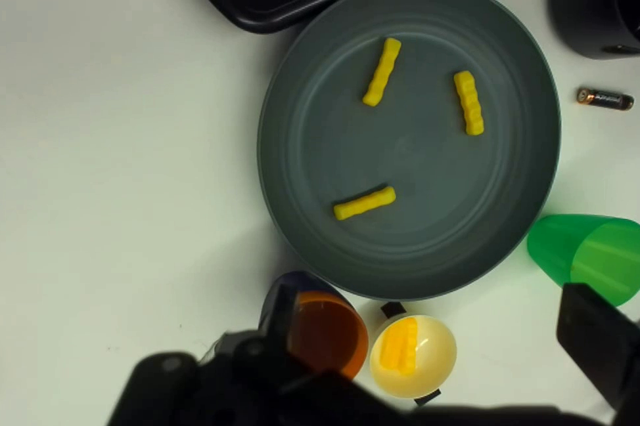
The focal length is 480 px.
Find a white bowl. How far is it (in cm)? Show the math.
Pixel: (437, 351)
Edges: (399, 397), (424, 316)
Size in pixels = √((424 − 399)² + (397 − 316)²) = 85 px
True size ≈ 7.9 cm
Depth = focal length × true size ÷ size in pixels = 480 × 7.9 ÷ 85 = 44.6 cm
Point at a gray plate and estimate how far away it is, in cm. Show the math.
Pixel: (417, 151)
Edges: (257, 150), (560, 150)
Size in pixels = 560 − 257 = 303 px
True size ≈ 25.1 cm
Depth = focal length × true size ÷ size in pixels = 480 × 25.1 ÷ 303 = 39.8 cm
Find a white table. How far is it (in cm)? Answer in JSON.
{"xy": [128, 230], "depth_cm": 38.4}
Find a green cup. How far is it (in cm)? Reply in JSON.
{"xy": [610, 259], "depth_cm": 42.9}
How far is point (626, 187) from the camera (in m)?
0.471
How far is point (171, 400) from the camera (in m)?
0.096
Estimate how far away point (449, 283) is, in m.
0.424
